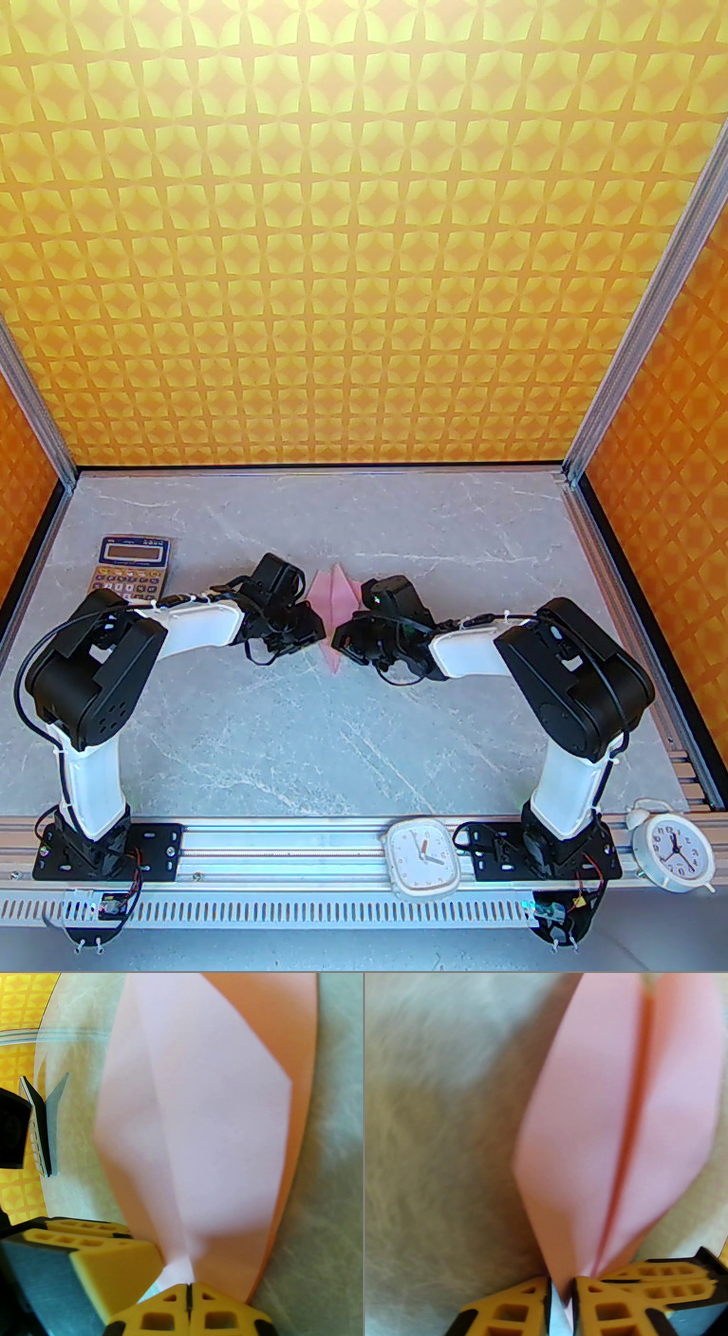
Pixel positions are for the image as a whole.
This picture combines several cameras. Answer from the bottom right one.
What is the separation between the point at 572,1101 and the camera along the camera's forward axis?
0.238 feet

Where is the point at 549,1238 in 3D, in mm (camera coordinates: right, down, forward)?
(1, 29, 79)

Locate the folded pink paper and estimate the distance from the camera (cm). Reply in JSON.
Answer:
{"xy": [584, 1132], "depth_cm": 7.7}

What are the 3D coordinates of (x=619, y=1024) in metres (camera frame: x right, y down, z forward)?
(0.026, -0.047, 0.073)

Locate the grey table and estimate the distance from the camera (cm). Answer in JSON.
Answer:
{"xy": [417, 1150], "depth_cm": 5.4}

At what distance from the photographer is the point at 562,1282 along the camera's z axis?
0.085 meters

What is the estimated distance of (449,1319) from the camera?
0.068 meters

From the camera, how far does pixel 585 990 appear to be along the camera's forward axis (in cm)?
6.6

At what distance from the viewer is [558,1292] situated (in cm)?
8.4

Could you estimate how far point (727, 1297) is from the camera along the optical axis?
0.228 ft

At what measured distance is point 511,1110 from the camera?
0.066 metres

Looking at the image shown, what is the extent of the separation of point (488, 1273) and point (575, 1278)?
0.033 metres

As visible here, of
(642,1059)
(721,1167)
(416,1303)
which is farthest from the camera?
(721,1167)

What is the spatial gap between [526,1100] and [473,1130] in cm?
1.7

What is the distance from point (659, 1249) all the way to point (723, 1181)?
0.501 ft

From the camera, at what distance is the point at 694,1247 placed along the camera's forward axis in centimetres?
22.0

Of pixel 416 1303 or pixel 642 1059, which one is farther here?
pixel 642 1059

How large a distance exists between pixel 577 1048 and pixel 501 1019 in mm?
26

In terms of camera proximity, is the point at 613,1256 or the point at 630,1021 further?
the point at 613,1256
